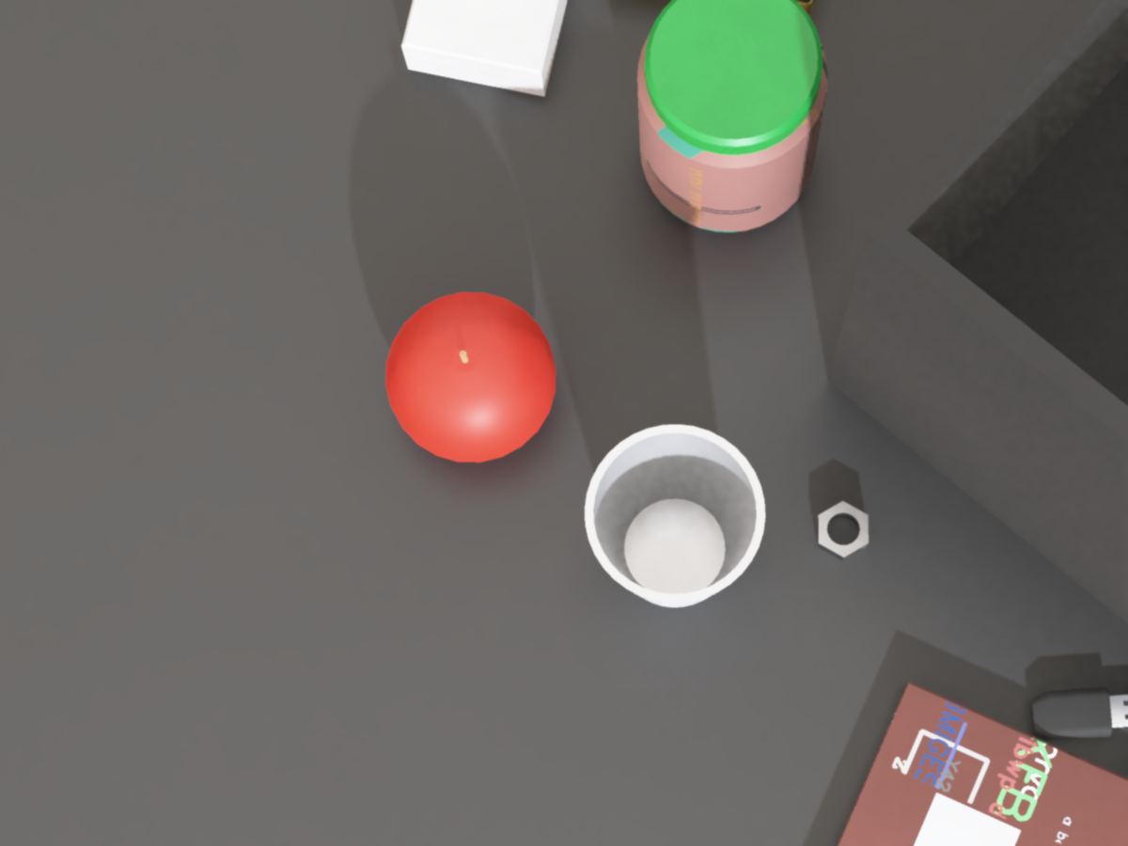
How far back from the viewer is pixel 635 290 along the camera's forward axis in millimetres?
1063

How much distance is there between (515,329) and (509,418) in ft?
0.112

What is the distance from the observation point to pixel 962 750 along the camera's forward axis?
39.75 inches

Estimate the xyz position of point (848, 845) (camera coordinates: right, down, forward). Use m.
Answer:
(0.108, 0.160, 1.004)

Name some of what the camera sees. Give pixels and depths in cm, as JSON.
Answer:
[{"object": "cup", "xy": [675, 514], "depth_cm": 104.1}, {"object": "jar", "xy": [730, 109], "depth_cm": 95.7}]

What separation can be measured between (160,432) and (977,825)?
35.6cm

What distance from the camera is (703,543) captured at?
40.87 inches

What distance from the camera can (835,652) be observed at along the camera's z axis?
1.032m

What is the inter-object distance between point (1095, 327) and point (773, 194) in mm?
143

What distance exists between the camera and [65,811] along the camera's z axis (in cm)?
103.2

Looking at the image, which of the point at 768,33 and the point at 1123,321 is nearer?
the point at 768,33

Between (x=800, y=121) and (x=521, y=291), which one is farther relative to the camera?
(x=521, y=291)

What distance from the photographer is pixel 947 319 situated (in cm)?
85.2

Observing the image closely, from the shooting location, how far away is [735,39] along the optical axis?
3.157 ft

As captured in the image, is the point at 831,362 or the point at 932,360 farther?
the point at 831,362

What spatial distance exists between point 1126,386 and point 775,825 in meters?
0.222

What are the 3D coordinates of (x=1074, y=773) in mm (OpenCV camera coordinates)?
(194, 133, 1006)

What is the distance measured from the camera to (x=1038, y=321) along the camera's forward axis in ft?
3.449
